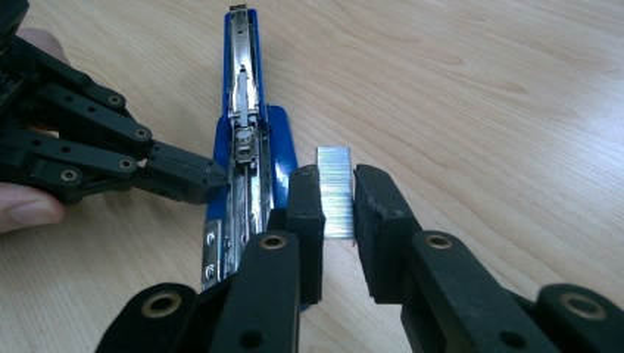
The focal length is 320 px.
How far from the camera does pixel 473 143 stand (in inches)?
8.10

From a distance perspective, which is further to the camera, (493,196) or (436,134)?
(436,134)

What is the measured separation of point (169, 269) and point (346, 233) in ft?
0.409

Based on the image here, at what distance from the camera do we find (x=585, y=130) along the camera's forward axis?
205mm

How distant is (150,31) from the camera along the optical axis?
1.004 feet

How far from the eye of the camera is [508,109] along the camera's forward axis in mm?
219

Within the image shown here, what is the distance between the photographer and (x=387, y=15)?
29.3 centimetres

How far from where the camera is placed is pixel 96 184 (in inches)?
5.55

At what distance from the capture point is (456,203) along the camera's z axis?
0.183 metres

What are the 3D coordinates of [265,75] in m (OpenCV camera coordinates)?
(-0.037, -0.081, 0.257)

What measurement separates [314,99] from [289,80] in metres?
0.030

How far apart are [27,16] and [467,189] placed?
1.492 ft

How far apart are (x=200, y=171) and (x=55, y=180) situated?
59mm

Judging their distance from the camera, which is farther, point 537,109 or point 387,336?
point 537,109

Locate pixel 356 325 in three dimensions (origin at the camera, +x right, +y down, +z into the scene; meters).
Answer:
(0.022, 0.071, 0.152)

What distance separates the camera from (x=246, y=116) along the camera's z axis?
18.9 cm

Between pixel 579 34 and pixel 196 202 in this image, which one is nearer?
pixel 196 202

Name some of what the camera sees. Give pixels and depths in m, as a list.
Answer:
- staple strip (334, 189): 0.096 m
